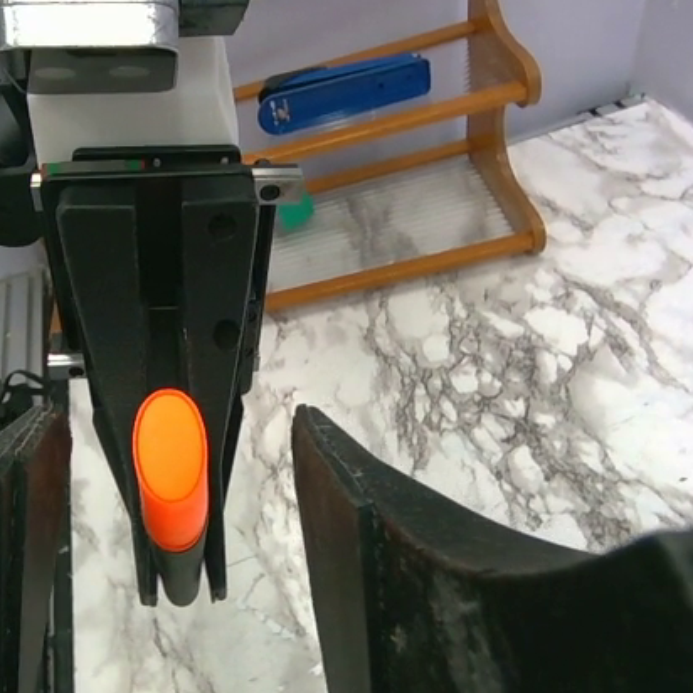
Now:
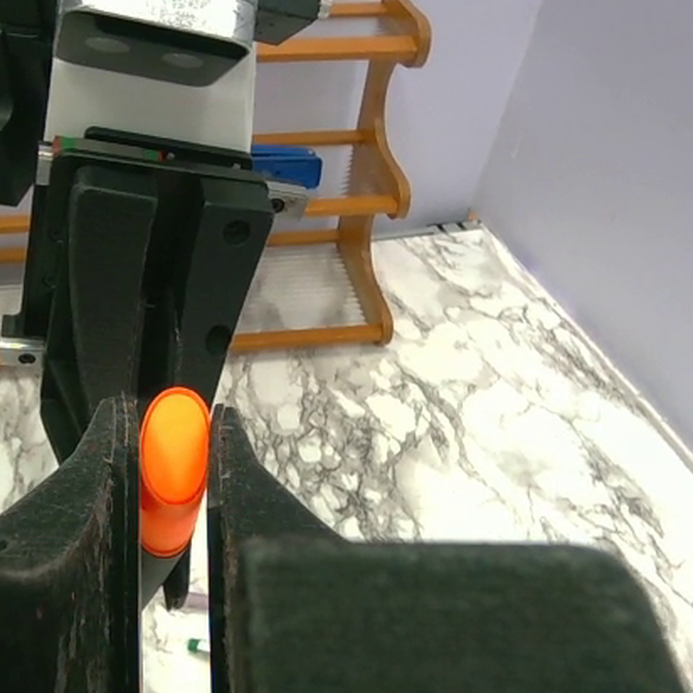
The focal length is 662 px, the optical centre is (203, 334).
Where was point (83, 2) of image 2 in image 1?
moved
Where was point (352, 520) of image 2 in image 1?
[523, 449]
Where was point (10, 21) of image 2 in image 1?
moved
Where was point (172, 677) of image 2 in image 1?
hidden
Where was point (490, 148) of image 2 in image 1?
[645, 6]
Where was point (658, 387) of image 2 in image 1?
out of view
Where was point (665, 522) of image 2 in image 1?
out of view
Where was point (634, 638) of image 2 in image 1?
on the gripper
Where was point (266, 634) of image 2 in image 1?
on the gripper
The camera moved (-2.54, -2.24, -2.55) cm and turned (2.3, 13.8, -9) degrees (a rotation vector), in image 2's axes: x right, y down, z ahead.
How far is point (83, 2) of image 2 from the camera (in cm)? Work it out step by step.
In image 1: it moved, so can't triangulate
Depth ≈ 13.1 cm
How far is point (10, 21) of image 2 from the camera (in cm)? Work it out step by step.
In image 1: it moved, so can't triangulate
Depth ≈ 22.3 cm
